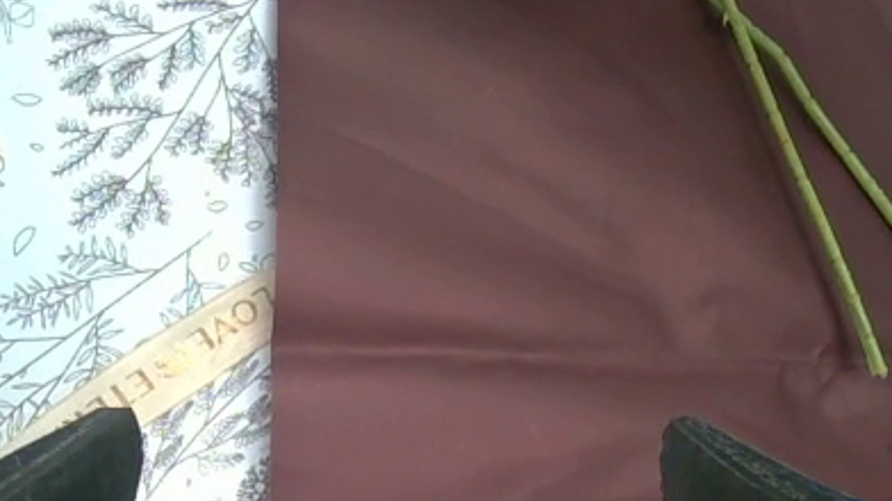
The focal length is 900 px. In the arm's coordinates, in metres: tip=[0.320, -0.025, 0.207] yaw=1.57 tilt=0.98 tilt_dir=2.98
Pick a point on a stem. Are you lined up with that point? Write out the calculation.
Stem: at (840, 146)
Where the gripper would land if lowered vertically: (286, 414)
Error right in the picture ≈ 0.242 m
Error up in the picture ≈ 0.117 m
Picture right, in the arm's axes = (cos(yaw), sin(yaw)) = (cos(1.57), sin(1.57)) = (0.001, 1.000)
Picture up, in the arm's axes = (-sin(yaw), cos(yaw)) = (-1.000, 0.001)
Move = error right × picture right + error up × picture up = 0.242 × (0.001, 1.000) + 0.117 × (-1.000, 0.001) = (-0.117, 0.242) m
Target = tip + move = (0.320, -0.025) + (-0.117, 0.242) = (0.203, 0.217) m
Distance to move = √((-0.117)² + 0.242²) = 0.269 m
Lined up (within 0.02 m)? 0.269 ≥ 0.02, so no
